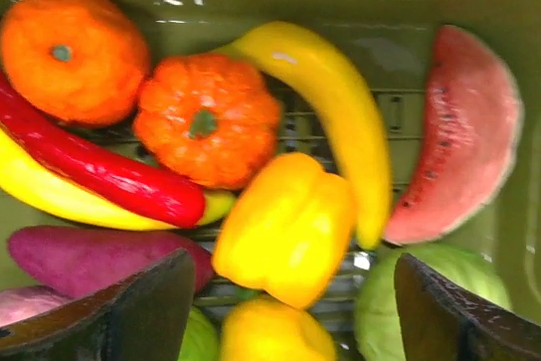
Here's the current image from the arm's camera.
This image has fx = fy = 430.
Query: need width of the yellow pepper at [287, 229]
Tell me briefly.
Result: The yellow pepper at [287, 229] measures 6.5 cm across.
Query: What depth does the camera see the yellow pepper at [287, 229] at? Tell me briefly.
Result: The range from the camera to the yellow pepper at [287, 229] is 22.6 cm.
